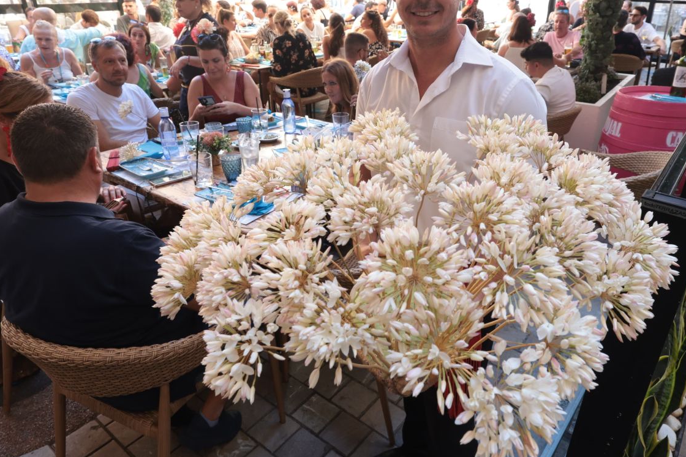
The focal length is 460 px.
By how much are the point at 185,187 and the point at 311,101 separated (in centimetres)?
336

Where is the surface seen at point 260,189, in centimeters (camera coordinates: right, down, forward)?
(-16, -8, 92)

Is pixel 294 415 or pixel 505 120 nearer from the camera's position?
pixel 505 120

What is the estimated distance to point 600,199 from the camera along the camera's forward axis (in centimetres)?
77

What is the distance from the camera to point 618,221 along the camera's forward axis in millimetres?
770

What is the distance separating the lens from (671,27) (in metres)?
9.57

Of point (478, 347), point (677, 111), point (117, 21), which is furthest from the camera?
point (117, 21)

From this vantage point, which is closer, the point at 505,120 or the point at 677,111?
the point at 505,120

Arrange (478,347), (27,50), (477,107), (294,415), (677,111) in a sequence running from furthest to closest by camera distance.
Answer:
(27,50) → (677,111) → (294,415) → (477,107) → (478,347)

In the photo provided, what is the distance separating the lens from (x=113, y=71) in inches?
148

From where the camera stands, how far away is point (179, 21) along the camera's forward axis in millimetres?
9056

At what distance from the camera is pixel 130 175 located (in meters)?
3.22

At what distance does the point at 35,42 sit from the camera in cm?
671

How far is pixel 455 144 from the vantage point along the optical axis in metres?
1.62

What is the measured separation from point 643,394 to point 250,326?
1.24 metres

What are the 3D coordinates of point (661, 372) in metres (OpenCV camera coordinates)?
(1.15, 0.51, 1.58)

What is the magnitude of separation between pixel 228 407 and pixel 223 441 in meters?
0.18

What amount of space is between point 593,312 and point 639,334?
2183mm

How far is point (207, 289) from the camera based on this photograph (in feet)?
2.45

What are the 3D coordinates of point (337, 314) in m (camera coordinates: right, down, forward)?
(0.00, 0.12, 0.68)

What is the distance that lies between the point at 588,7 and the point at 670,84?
4.67 ft

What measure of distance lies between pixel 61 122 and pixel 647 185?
2.88 metres
